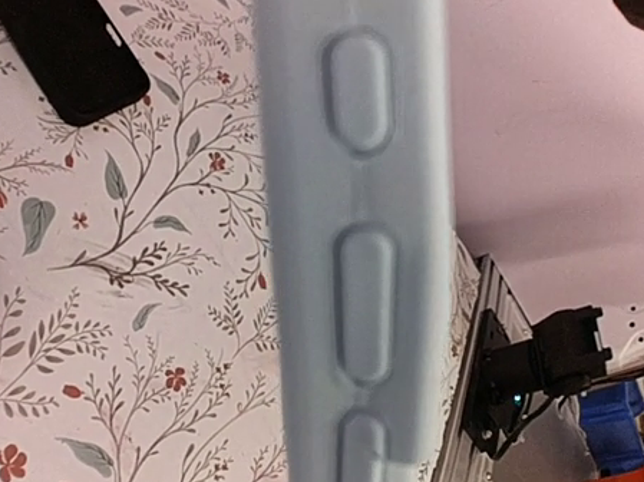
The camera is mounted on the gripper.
**depth from camera for pixel (548,167)
Reply in plain English.**
From the look of it, pixel (548,167) is 61 cm from the camera.

**How long would a straight line from pixel (455,158) to pixel (548,167) be? Reply in plain English.**
The direct distance between pixel (455,158) and pixel (548,167) works out to 13 cm.

**i need the depth for pixel (584,466)
Reply in plain English.**
Pixel (584,466) sits 74 cm from the camera.

**If you measured from the camera, how much farther would pixel (552,211) be than pixel (26,270)? Reply in plain English.**
The depth of pixel (552,211) exceeds that of pixel (26,270) by 43 cm.

**As seen in the photo, which lies farther from the camera: pixel (455,158) or pixel (474,5)? Reply in plain English.**
Looking at pixel (455,158) and pixel (474,5), the one further back is pixel (455,158).

**Please report the distance between the lens and pixel (180,213). Reply in plain English.**
The camera is separated from pixel (180,213) by 30 cm.

**Give me the direct distance from pixel (474,5) to pixel (552,211). Reply in plain English.**
The direct distance between pixel (474,5) and pixel (552,211) works out to 31 cm.

